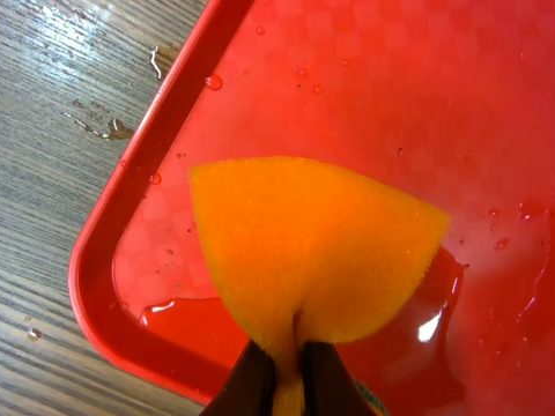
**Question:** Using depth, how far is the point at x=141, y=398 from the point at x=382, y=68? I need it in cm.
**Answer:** 20.7 cm

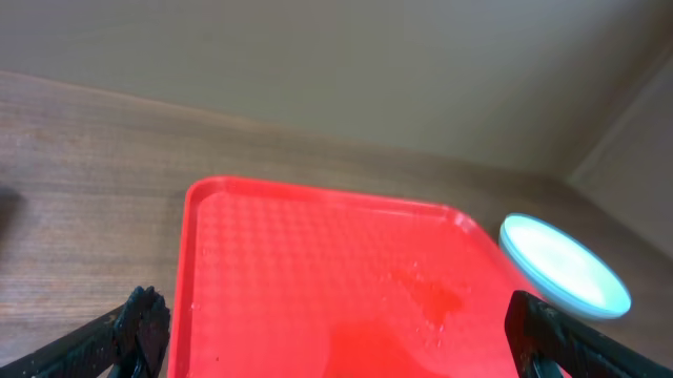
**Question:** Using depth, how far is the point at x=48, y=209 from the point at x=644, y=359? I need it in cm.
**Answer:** 38.0 cm

